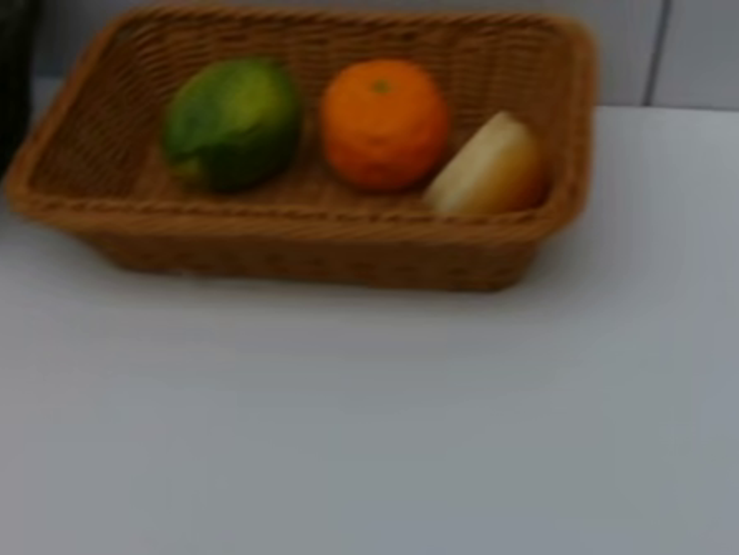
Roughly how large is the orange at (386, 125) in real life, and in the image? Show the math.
Real size ≈ 7.2 cm
Edge pixels: (386, 60), (386, 191)
Size in the image = 191 − 60 = 131 px
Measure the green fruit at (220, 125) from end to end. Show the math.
Real size ≈ 7.4 cm
Edge pixels: (166, 125), (302, 125)
Size in the image = 302 − 166 = 136 px
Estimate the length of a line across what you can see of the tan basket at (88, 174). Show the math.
Real size ≈ 29.2 cm
Edge pixels: (26, 141), (591, 153)
Size in the image = √((591 − 26)² + (153 − 141)²) = 565 px
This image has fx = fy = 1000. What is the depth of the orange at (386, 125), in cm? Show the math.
Distance = focal length × real size / size in the image = 1000 × 7.2 / 131 = 55.0 cm
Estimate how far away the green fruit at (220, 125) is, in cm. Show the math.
Distance = focal length × real size / size in the image = 1000 × 7.4 / 136 = 54.4 cm
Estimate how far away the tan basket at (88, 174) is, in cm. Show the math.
Distance = focal length × real size / size in the image = 1000 × 29.2 / 565 = 51.7 cm
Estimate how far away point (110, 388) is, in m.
0.51
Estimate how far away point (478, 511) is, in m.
0.45
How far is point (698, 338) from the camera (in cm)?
51.8
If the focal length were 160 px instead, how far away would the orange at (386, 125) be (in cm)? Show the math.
Distance = focal length × real size / size in the image = 160 × 7.2 / 131 = 8.8 cm
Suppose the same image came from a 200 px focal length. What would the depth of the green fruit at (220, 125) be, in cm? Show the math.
Distance = focal length × real size / size in the image = 200 × 7.4 / 136 = 10.9 cm
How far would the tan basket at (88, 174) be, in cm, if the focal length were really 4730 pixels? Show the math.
Distance = focal length × real size / size in the image = 4730 × 29.2 / 565 = 244.5 cm
